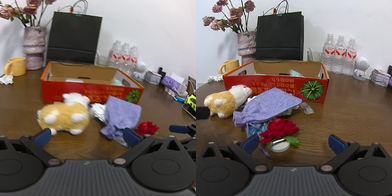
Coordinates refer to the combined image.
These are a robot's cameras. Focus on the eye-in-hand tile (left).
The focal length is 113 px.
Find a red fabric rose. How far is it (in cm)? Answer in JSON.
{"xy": [147, 128], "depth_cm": 21.9}
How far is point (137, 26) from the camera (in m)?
0.581
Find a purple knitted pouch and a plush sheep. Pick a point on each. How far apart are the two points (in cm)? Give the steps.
Purple knitted pouch: at (121, 116), depth ≈ 25.4 cm
Plush sheep: at (65, 116), depth ≈ 20.6 cm
Offset in the image plane ≈ 12.0 cm
Depth offset = 25.4 − 20.6 = 4.8 cm
Straight-line distance = √(offset in the image plane² + depth offset²) = √(12.0² + 4.8²) = 12.9 cm
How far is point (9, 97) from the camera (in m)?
0.303
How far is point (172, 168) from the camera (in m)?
0.041
